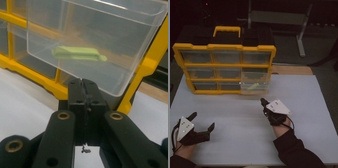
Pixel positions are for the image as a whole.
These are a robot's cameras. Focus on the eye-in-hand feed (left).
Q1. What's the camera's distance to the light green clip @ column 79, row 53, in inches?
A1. Its depth is about 5.5 in.

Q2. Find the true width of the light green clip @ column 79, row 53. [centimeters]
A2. My estimate is 1.2 cm.

